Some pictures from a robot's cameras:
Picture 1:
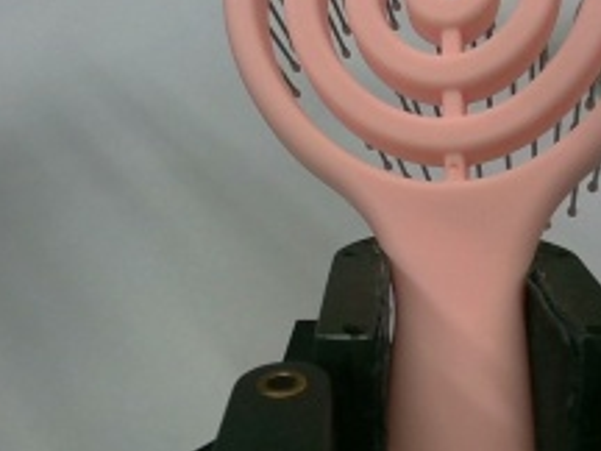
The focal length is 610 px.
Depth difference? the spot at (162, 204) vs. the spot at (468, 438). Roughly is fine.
roughly 0.20 meters
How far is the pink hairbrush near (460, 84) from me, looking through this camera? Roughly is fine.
roughly 0.09 meters
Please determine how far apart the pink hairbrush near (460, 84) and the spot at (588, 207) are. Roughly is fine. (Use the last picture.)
roughly 0.15 meters
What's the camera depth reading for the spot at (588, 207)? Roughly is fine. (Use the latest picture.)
roughly 0.22 meters
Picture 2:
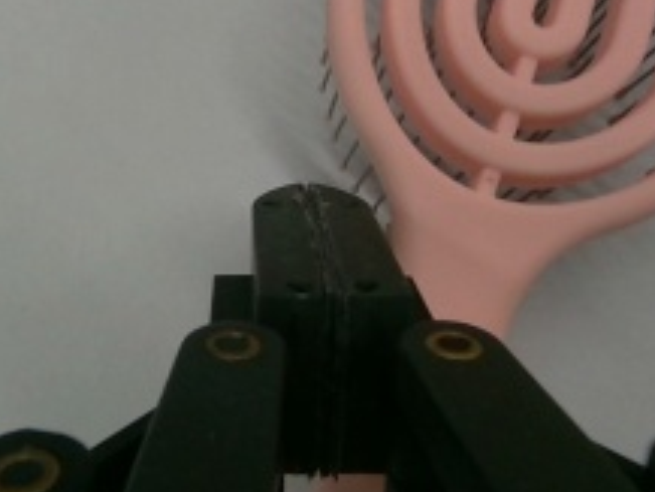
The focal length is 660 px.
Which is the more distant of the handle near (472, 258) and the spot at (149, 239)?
the spot at (149, 239)
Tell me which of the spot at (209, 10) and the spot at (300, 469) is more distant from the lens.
the spot at (209, 10)
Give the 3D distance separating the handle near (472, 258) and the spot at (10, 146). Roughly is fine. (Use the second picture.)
roughly 0.10 meters
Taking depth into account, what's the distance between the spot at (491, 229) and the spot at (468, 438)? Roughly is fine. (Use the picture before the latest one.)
roughly 0.03 meters
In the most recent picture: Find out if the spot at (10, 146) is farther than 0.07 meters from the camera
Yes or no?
yes
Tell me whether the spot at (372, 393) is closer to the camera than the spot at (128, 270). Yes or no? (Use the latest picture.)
yes
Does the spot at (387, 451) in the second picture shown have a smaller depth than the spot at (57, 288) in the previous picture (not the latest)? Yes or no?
yes
